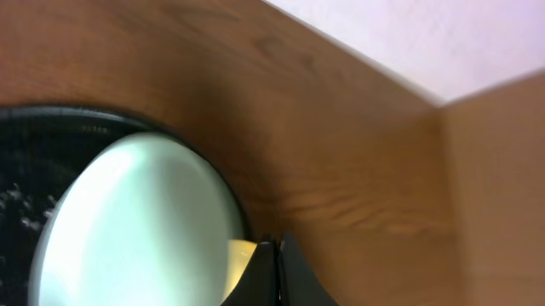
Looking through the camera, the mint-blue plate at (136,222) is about 10.6in away.
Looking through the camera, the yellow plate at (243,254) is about 12.1in away.
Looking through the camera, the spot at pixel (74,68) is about 11.6in away.
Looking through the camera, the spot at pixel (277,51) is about 18.2in away.
